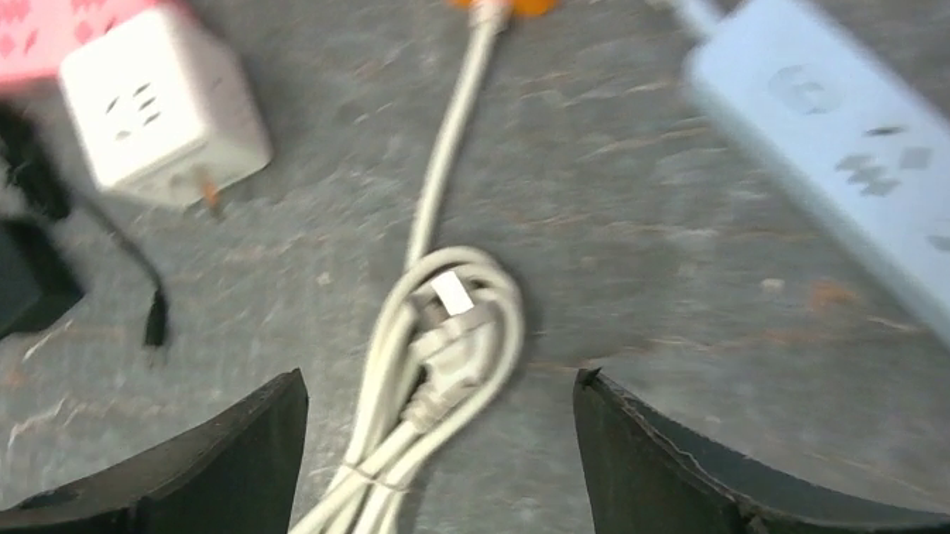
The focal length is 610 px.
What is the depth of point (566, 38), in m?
0.258
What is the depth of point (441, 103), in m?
0.269
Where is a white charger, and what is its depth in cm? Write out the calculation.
Location: (155, 86)
Edge pixels: (81, 142), (246, 80)
Size in pixels = √((246 - 81)² + (142 - 80)²) = 176 px
Actual size ≈ 7.4 cm
Depth = focal length × actual size / size in pixels = 610 × 7.4 / 176 = 25.6 cm
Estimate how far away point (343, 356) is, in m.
0.279
